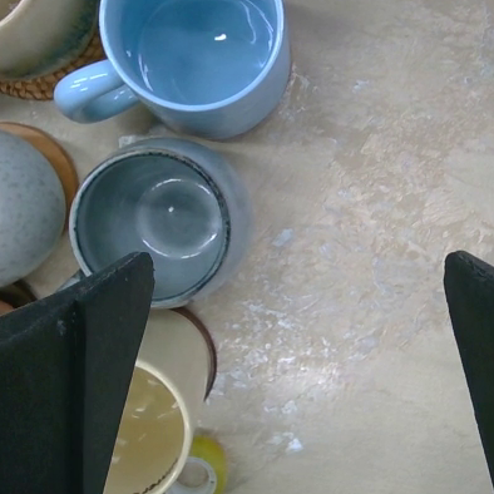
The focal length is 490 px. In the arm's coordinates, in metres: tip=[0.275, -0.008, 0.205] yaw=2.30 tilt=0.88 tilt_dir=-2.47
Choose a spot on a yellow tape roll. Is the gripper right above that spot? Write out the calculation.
Yellow tape roll: at (208, 458)
Spot straight below the gripper: (281, 227)
Error right in the image: about -0.050 m
Error up in the image: about -0.156 m
Image right, in the arm's axes = (cos(yaw), sin(yaw)) = (cos(2.30), sin(2.30)) = (-0.666, 0.746)
Image up, in the arm's axes = (-sin(yaw), cos(yaw)) = (-0.746, -0.666)
Move = error right * image right + error up * image up = -0.050 * (-0.666, 0.746) + (-0.156) * (-0.746, -0.666) = (0.150, 0.067) m
New position = tip + move = (0.275, -0.008) + (0.150, 0.067) = (0.425, 0.059) m
Length of the move = sqrt(0.150^2 + 0.067^2) = 0.164 m
Lined up (within 0.02 m)? 0.164 >= 0.02, so no
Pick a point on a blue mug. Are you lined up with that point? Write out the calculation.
Blue mug: at (191, 14)
Spot straight below the gripper: (281, 227)
Error right in the image: about -0.058 m
Error up in the image: about 0.138 m
Image right, in the arm's axes = (cos(yaw), sin(yaw)) = (cos(2.30), sin(2.30)) = (-0.666, 0.746)
Image up, in the arm's axes = (-sin(yaw), cos(yaw)) = (-0.746, -0.666)
Move = error right * image right + error up * image up = -0.058 * (-0.666, 0.746) + 0.138 * (-0.746, -0.666) = (-0.064, -0.135) m
New position = tip + move = (0.275, -0.008) + (-0.064, -0.135) = (0.211, -0.143) m
Length of the move = sqrt((-0.064)^2 + (-0.135)^2) = 0.149 m
Lined up (within 0.02 m)? 0.149 >= 0.02, so no
